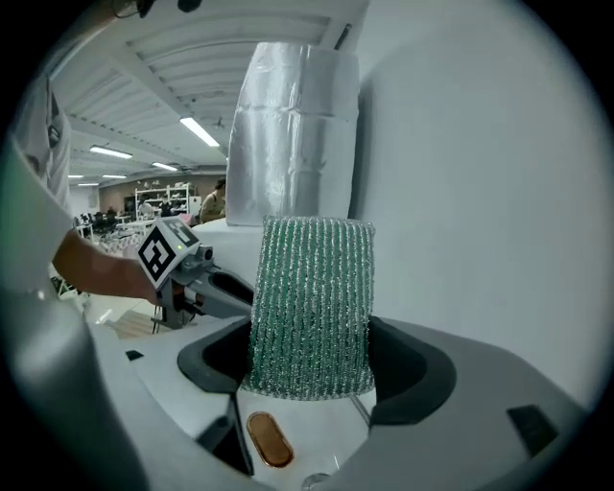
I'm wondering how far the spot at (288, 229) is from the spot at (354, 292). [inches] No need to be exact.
~2 in
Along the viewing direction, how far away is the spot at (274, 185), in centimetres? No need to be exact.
~37 cm
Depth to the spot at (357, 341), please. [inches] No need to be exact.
~3 in
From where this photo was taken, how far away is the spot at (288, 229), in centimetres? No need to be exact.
~10 cm
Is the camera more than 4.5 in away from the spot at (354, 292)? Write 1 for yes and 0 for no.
0
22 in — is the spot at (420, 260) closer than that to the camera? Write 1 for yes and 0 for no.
1
